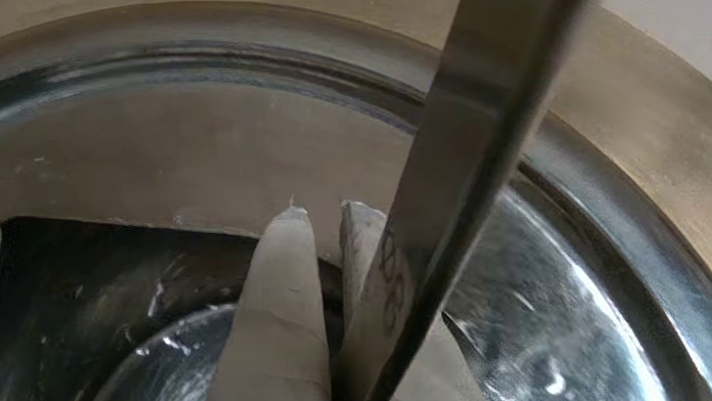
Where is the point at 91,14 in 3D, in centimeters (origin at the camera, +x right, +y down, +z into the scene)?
(-6.4, -4.5, 15.2)

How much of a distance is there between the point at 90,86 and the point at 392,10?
7.3cm

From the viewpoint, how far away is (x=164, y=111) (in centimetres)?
14.7

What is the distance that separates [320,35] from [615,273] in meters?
0.082

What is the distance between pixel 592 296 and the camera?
0.436ft

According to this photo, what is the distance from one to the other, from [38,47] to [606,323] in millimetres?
141

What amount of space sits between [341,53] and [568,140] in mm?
53

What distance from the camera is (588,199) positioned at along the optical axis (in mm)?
138

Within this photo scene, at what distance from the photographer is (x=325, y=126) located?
148mm

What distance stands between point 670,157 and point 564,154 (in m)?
0.022

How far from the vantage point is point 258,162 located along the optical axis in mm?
146

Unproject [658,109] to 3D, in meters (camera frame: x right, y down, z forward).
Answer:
(0.064, -0.019, 0.148)

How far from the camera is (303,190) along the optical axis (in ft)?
0.475

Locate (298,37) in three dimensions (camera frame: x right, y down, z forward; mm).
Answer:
(-14, -38, 152)

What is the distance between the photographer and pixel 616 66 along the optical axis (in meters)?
0.152

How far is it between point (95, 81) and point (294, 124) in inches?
1.92

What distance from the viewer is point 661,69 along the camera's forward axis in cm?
15.2

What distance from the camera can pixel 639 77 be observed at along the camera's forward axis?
15.1 cm
